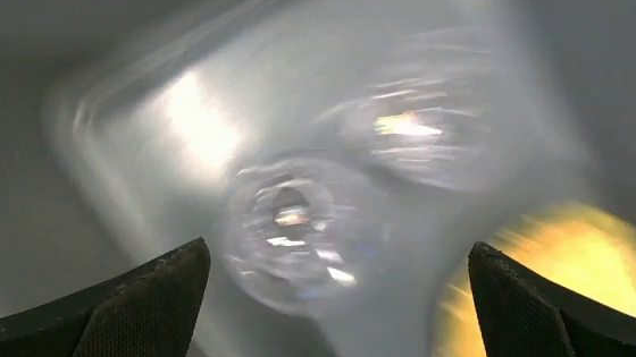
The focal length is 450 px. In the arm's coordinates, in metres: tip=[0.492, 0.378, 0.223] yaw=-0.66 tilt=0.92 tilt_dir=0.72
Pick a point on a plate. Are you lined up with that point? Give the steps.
Plate: pixel (601, 270)
Going straight down, the gripper lands at: (286, 224)
Error right in the picture ≈ 0.251 m
Error up in the picture ≈ -0.037 m
Picture right, in the arm's axes = (cos(yaw), sin(yaw)) = (cos(-0.66), sin(-0.66)) = (0.790, -0.613)
Picture up, in the arm's axes = (-sin(yaw), cos(yaw)) = (0.613, 0.790)
Move = error right × picture right + error up × picture up = 0.251 × (0.790, -0.613) + (-0.037) × (0.613, 0.790) = (0.176, -0.183) m
Target = tip + move = (0.492, 0.378) + (0.176, -0.183) = (0.668, 0.195) m
Distance to move = √(0.176² + (-0.183)²) = 0.254 m
Lined up (within 0.02 m)? 0.254 ≥ 0.02, so no
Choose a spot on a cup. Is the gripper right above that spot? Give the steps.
Cup: pixel (300, 228)
Going straight down, the gripper lands at: (286, 224)
Error right in the picture ≈ 0.011 m
Error up in the picture ≈ -0.003 m
Picture right, in the arm's axes = (cos(yaw), sin(yaw)) = (cos(-0.66), sin(-0.66)) = (0.790, -0.613)
Picture up, in the arm's axes = (-sin(yaw), cos(yaw)) = (0.613, 0.790)
Move = error right × picture right + error up × picture up = 0.011 × (0.790, -0.613) + (-0.003) × (0.613, 0.790) = (0.007, -0.009) m
Target = tip + move = (0.492, 0.378) + (0.007, -0.009) = (0.499, 0.369) m
Distance to move = √(0.007² + (-0.009)²) = 0.011 m
Lined up (within 0.02 m)? 0.011 < 0.02, so yes
